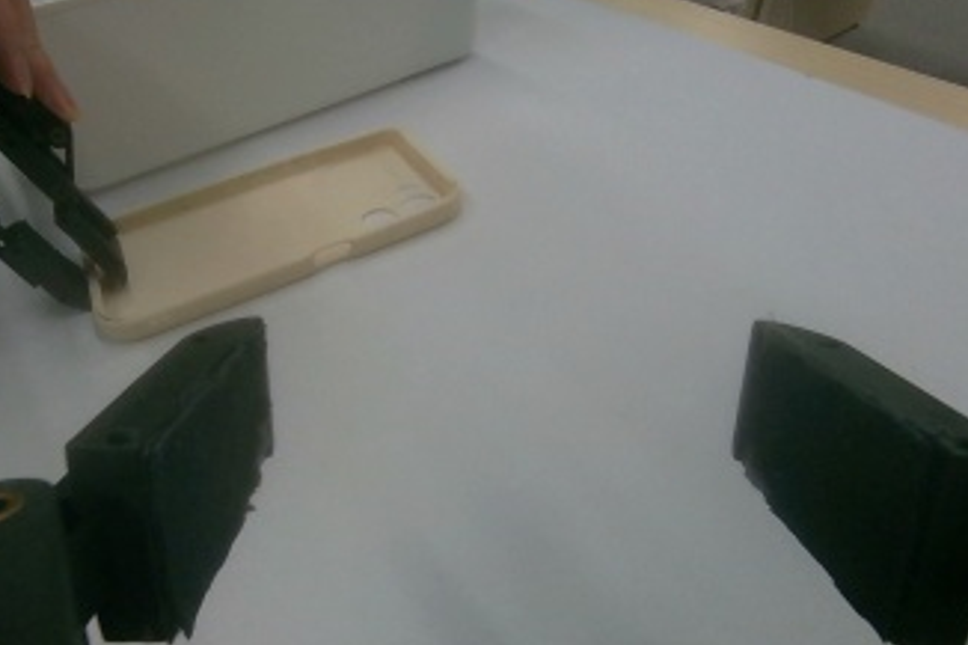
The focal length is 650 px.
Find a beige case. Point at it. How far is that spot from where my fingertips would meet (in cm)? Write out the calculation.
Where the fingertips would meet: at (495, 349), depth: about 11.2 cm
Beige case: at (253, 230), depth: about 30.5 cm
Ahead = object depth - fingertip depth = 30.5 - 11.2 = 19.3 cm
Right of the fingertips: about -9.9 cm
Down from the fingertips: about -4.5 cm
Total distance = sqrt(ahead^2 + right^2 + down^2) = sqrt(19.3^2 + (-9.9)^2 + (-4.5)^2) = 22.2 cm
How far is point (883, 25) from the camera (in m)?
2.001
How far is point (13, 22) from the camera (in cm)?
20.7
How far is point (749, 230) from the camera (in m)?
0.284
